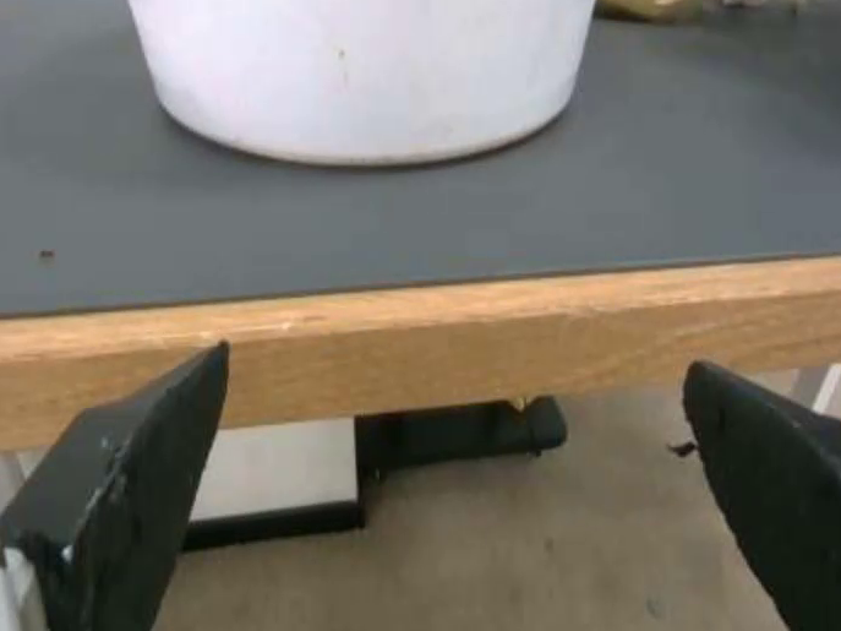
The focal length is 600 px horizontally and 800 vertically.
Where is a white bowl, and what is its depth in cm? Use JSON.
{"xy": [305, 49], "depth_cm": 18.2}
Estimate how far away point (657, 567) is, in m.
1.055
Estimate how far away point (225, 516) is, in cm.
110.3
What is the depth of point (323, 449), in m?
1.116
